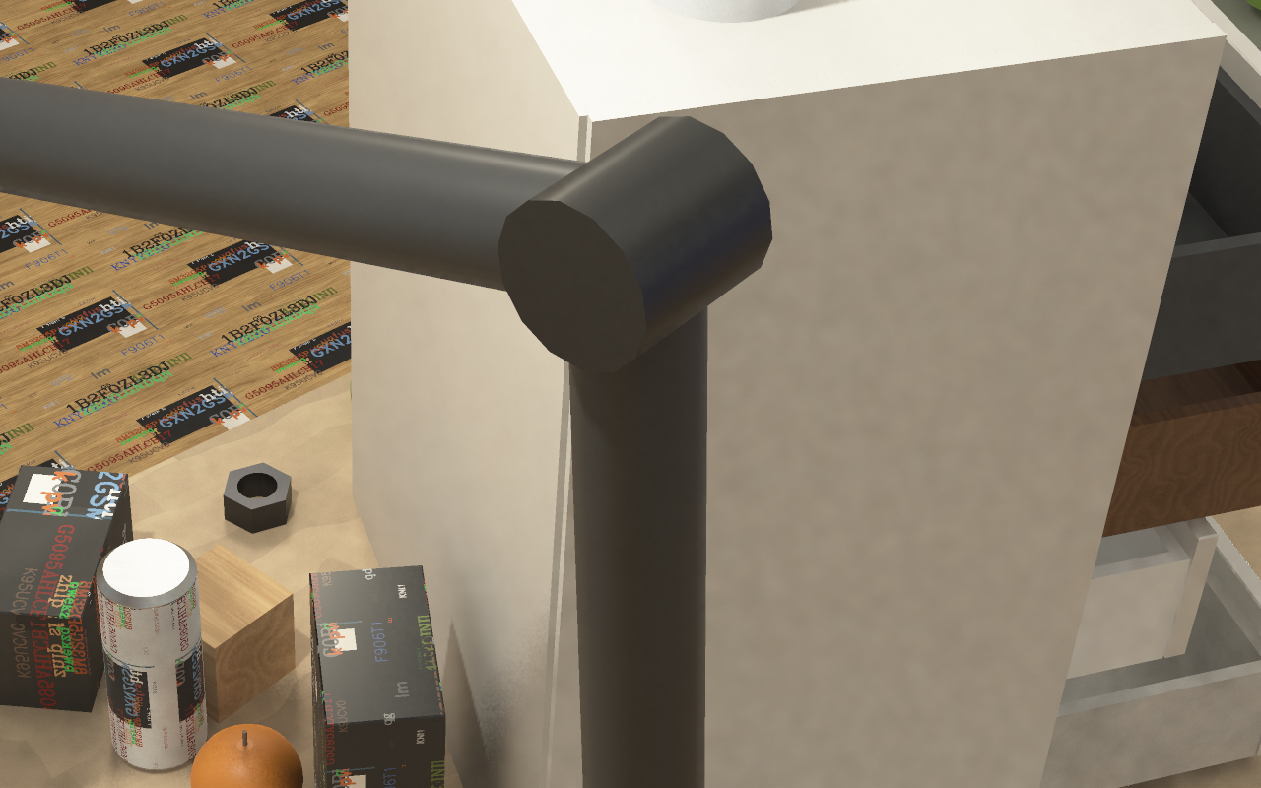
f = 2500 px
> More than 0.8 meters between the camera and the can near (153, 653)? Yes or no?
Yes
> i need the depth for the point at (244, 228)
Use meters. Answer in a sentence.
Along the camera's viewing axis, the point at (244, 228) is 0.88 meters out.
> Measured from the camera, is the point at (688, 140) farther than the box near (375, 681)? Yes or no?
No
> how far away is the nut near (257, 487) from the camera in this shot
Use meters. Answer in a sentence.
From the lens, the nut near (257, 487) is about 1.57 meters away.
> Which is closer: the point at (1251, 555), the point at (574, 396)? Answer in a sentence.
Out of the point at (1251, 555) and the point at (574, 396), closest to the camera is the point at (574, 396).
